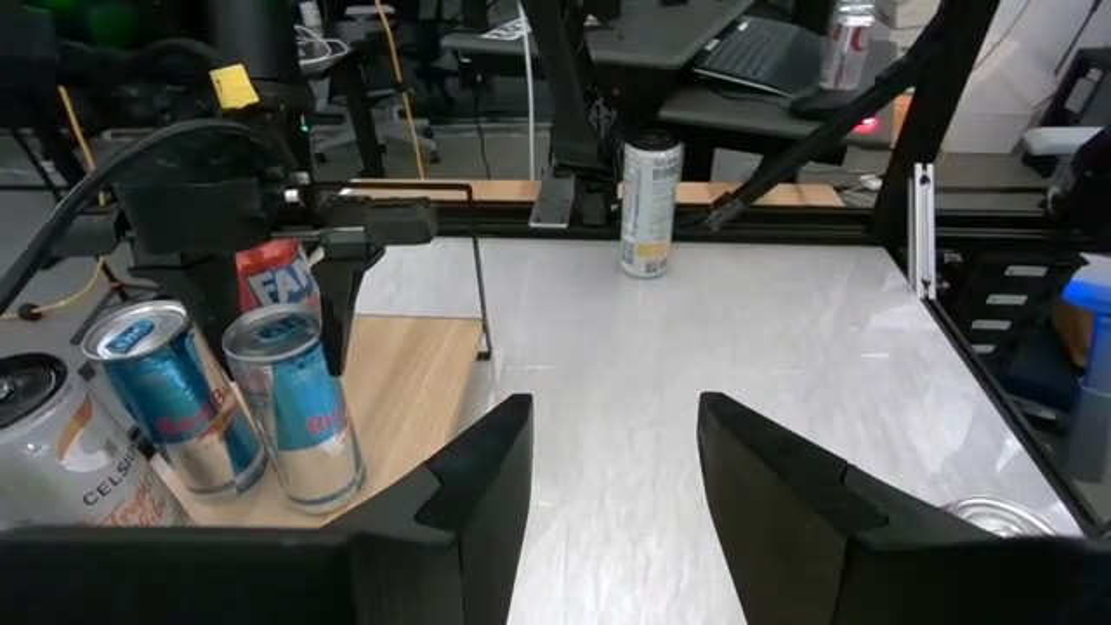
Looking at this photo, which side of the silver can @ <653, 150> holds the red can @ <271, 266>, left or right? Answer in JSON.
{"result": "left"}
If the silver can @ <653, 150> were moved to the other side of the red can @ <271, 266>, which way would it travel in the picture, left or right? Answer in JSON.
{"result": "left"}
